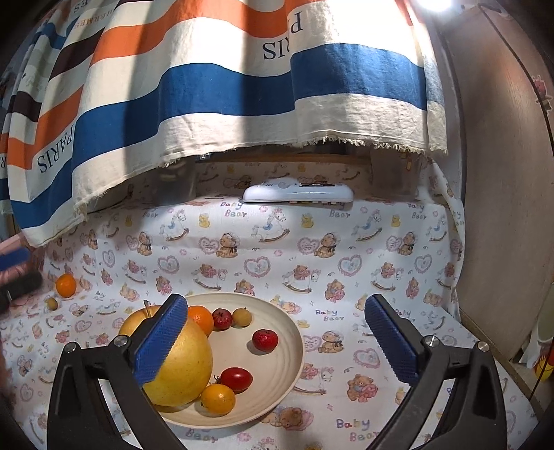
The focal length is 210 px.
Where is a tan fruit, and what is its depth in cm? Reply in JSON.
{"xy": [183, 375], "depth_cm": 11.2}
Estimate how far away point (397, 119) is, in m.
0.172
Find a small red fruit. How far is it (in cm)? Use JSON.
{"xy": [264, 339], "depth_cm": 19.7}
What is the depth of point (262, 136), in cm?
28.5
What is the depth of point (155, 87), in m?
0.188
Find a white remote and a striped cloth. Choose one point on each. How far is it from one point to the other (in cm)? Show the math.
White remote: pixel (281, 189), depth ≈ 25.8 cm
Striped cloth: pixel (124, 88), depth ≈ 17.3 cm
Gap in the image plane ≈ 24.7 cm
Depth gap = 25.8 - 17.3 = 8.5 cm
Straight-line distance = √(gap in the image plane² + depth gap²) = √(24.7² + 8.5²) = 26.1 cm
